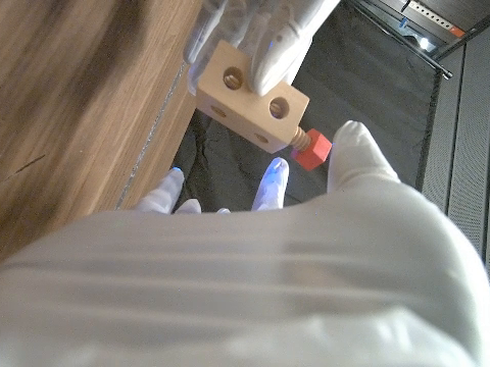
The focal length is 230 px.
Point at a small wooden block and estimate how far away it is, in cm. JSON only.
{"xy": [233, 105], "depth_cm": 12.5}
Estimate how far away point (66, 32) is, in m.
0.132
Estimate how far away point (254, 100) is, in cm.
12.7
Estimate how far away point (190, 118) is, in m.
0.630
